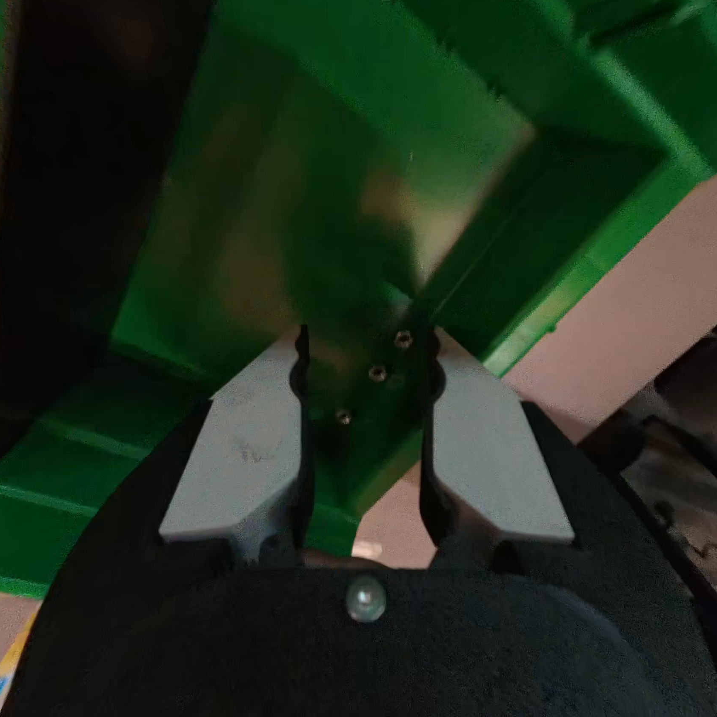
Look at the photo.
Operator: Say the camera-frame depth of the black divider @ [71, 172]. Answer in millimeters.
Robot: About 86 mm.
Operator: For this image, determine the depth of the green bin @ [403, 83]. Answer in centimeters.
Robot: About 12.3 cm.
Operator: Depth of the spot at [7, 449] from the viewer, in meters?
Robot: About 0.127 m.
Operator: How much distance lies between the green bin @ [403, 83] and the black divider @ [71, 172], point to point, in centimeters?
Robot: About 10.8 cm.
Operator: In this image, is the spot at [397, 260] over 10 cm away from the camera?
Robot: Yes.
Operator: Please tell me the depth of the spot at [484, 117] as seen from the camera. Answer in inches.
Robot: About 5.1 in.
